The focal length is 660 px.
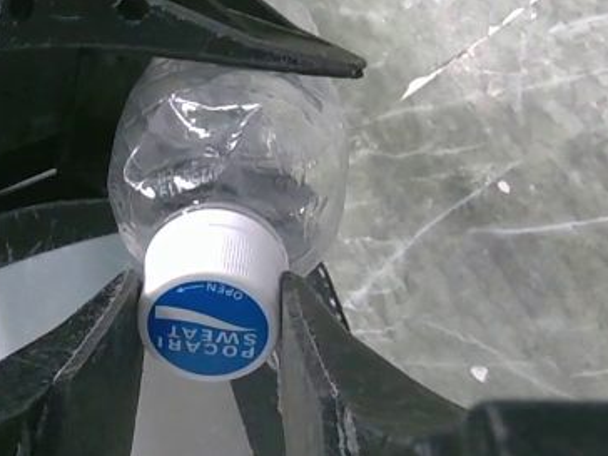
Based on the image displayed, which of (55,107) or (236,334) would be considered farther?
(55,107)

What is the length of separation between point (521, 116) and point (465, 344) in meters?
0.134

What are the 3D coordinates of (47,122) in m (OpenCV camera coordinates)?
(-0.082, -0.034, 0.203)

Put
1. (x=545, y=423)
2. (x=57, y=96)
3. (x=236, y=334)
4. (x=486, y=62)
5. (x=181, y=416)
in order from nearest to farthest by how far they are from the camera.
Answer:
(x=545, y=423) < (x=236, y=334) < (x=57, y=96) < (x=486, y=62) < (x=181, y=416)

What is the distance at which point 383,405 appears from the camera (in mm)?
76

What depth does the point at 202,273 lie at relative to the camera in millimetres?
128

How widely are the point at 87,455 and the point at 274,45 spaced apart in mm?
141

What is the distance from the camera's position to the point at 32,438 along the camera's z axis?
0.227 ft

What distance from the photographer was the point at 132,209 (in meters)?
0.170

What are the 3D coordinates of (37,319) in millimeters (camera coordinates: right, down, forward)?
(-296, 103, 706)

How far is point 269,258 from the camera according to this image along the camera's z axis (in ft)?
0.458

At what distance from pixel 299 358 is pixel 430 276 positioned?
319 millimetres

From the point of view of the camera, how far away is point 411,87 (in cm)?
42.3

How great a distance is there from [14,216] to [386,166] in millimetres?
284

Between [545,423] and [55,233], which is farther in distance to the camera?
[55,233]

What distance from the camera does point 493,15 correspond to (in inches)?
15.39

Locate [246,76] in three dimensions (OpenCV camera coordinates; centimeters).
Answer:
(-1.7, -4.6, 19.6)

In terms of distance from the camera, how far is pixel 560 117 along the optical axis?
36.5 cm

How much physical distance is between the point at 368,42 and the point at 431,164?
0.325 feet

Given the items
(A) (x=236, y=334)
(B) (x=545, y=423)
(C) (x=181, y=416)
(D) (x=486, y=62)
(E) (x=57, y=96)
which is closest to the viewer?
(B) (x=545, y=423)

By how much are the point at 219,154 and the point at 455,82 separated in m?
0.273

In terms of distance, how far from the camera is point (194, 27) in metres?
0.188

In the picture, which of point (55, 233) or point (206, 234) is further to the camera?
point (55, 233)
